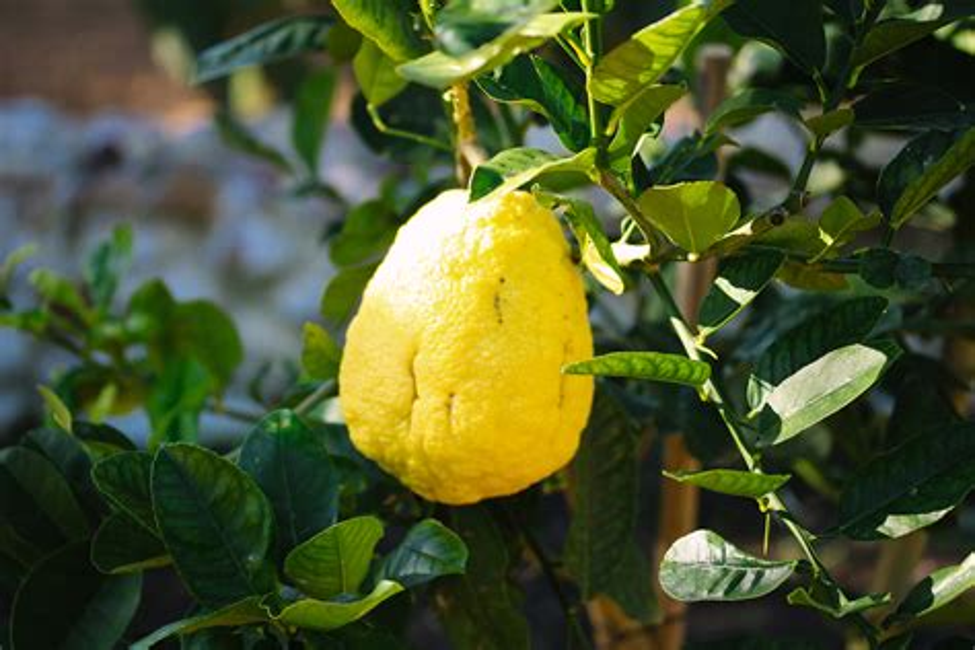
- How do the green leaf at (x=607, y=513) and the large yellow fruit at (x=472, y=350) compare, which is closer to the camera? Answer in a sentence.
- Of the large yellow fruit at (x=472, y=350) and the green leaf at (x=607, y=513), the one nearer the lens is the large yellow fruit.
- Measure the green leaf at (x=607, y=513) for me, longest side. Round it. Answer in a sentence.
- The span of the green leaf at (x=607, y=513) along its longest direction is 11cm.
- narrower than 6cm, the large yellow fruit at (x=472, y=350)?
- No
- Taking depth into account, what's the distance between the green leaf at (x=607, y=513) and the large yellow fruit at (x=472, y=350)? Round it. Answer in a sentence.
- The estimated distance from the large yellow fruit at (x=472, y=350) to the green leaf at (x=607, y=513) is 19cm.
